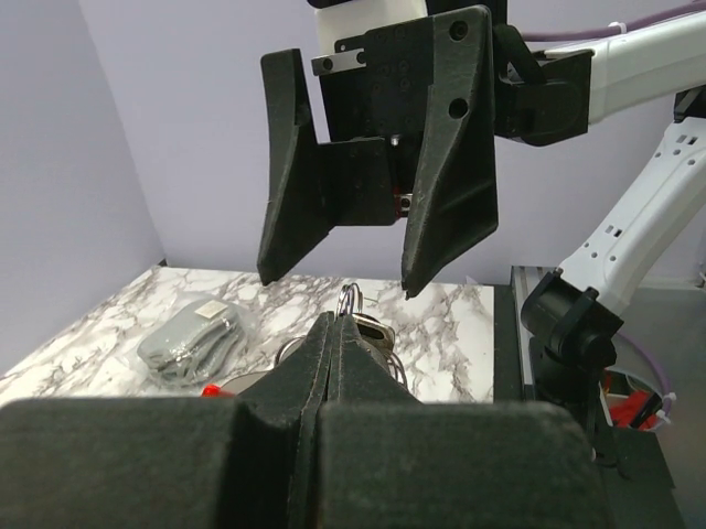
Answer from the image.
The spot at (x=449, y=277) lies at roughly 823 mm from the camera.
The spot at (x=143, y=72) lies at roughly 778 mm from the camera.
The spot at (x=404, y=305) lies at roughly 712 mm from the camera.
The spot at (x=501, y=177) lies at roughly 711 mm from the camera.
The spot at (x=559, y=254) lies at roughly 749 mm from the camera.
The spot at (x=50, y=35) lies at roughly 690 mm from the camera.
